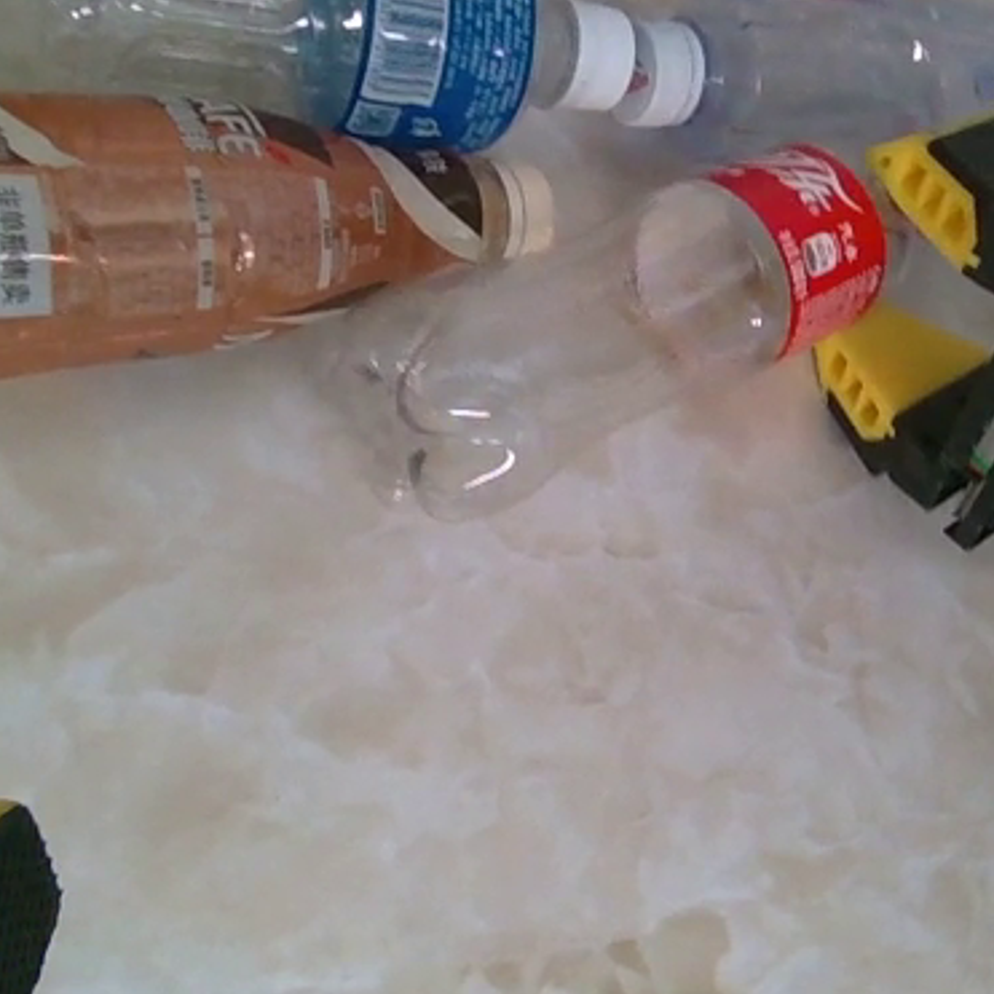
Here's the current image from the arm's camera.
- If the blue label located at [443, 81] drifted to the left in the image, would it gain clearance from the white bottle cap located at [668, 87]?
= yes
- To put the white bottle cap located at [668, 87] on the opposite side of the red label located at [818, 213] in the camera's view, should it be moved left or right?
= right
